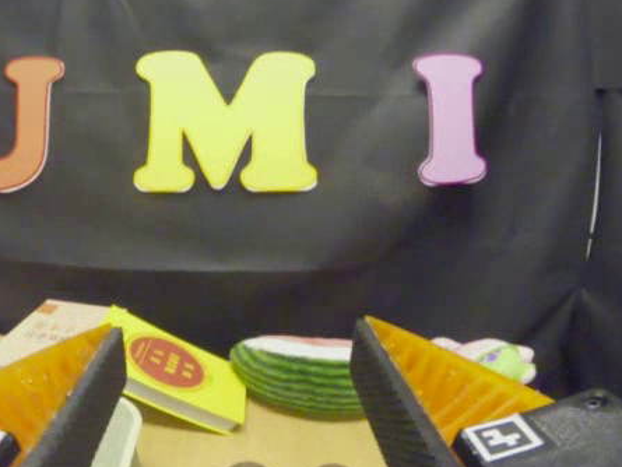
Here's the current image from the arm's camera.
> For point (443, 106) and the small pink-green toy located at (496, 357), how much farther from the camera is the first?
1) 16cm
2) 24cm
2)
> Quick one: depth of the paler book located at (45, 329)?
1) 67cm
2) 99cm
1)
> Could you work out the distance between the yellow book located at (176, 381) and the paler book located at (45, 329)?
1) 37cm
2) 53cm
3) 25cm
3)
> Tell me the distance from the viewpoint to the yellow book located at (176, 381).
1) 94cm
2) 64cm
2)
